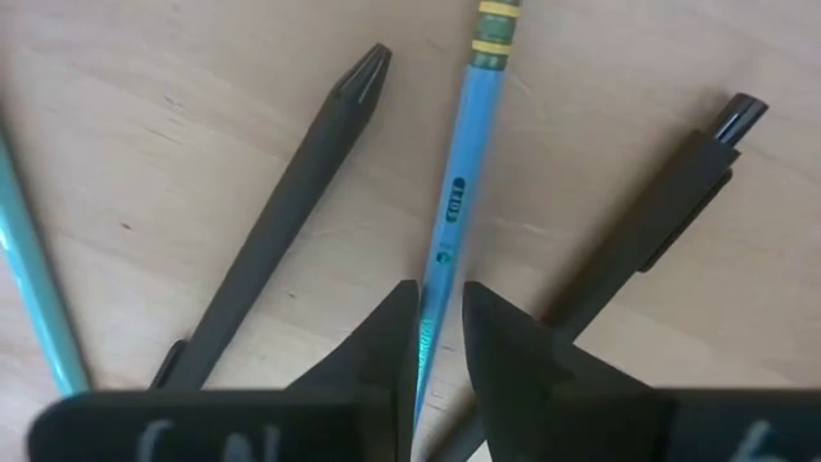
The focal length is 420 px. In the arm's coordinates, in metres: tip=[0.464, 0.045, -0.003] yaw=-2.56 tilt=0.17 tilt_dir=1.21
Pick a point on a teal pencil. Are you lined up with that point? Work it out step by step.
Teal pencil: at (458, 193)
Spot straight below the gripper: (448, 298)
Gap right in the picture ≈ 0.002 m
Gap up in the picture ≈ 0.030 m
Picture right, in the arm's axes = (cos(yaw), sin(yaw)) = (cos(-2.56), sin(-2.56)) = (-0.836, -0.549)
Picture up, in the arm's axes = (-sin(yaw), cos(yaw)) = (0.549, -0.836)
Move = gap right · picture right + gap up · picture up = 0.002 · (-0.836, -0.549) + 0.030 · (0.549, -0.836) = (0.015, -0.026) m
Target = tip + move = (0.464, 0.045) + (0.015, -0.026) = (0.479, 0.019) m
Distance to move = √(0.015² + (-0.026)²) = 0.030 m
Lined up (within 0.02 m)? 0.030 ≥ 0.02, so no
